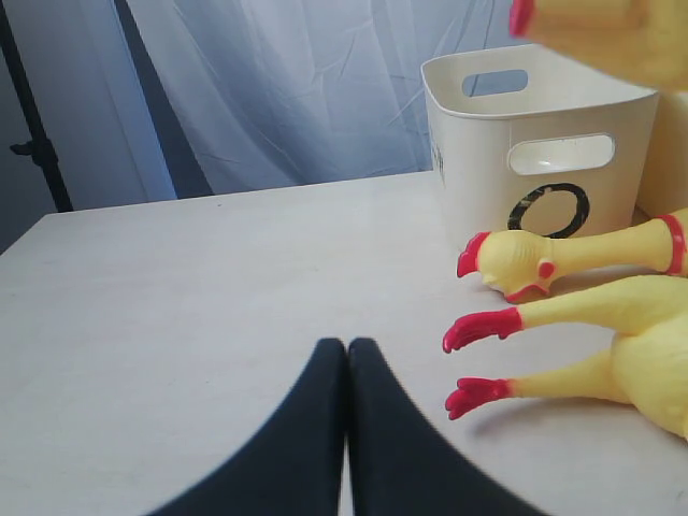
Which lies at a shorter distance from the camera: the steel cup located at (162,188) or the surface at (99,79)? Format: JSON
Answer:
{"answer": null}
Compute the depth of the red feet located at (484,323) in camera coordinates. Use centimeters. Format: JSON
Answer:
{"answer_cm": 30.1}
